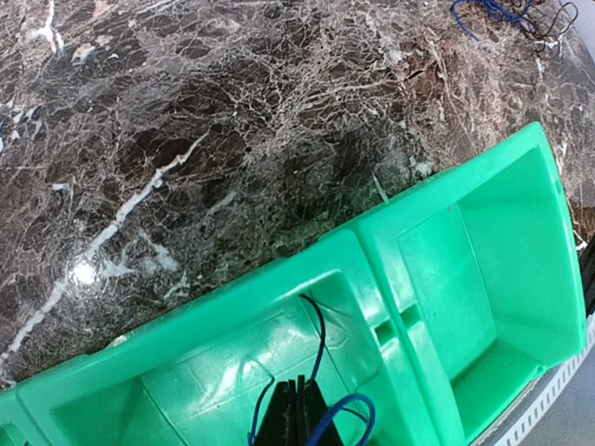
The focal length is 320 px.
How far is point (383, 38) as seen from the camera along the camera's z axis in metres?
0.19

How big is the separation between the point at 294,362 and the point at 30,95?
0.727 ft

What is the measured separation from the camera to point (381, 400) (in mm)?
110

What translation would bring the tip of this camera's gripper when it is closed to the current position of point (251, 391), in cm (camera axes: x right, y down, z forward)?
(-2.3, 3.7, 6.4)

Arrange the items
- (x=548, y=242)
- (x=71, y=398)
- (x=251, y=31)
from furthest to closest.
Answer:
(x=251, y=31), (x=548, y=242), (x=71, y=398)

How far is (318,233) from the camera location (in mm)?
172

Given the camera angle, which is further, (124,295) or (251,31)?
(251,31)

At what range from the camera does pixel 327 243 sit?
0.294 feet

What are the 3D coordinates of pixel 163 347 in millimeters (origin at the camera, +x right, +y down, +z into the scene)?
(-34, 33, 77)

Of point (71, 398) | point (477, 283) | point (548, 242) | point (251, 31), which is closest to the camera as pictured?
point (71, 398)

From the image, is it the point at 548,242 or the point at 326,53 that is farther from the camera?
the point at 326,53

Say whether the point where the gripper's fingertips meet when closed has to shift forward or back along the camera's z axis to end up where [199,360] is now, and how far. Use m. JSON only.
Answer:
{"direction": "forward", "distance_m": 0.059}

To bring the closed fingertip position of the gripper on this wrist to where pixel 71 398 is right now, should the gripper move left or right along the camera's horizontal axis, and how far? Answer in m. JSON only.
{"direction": "left", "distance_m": 0.067}

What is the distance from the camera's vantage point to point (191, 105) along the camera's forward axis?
159mm

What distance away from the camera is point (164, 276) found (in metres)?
0.15

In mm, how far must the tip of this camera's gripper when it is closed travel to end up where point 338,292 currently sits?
36

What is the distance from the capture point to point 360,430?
0.553 feet

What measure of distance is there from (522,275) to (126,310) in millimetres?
228

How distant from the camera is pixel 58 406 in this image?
0.222ft

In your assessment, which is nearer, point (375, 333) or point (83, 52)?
point (375, 333)

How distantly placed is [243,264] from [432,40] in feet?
0.70

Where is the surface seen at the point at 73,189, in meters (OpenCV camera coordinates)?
(-0.115, -0.019, 0.143)

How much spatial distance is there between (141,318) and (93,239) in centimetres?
4.8

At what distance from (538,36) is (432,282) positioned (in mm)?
325

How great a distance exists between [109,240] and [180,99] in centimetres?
8.4

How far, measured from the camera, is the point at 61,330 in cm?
13.8

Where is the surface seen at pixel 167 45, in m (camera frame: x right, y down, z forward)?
(-0.071, -0.104, 0.157)
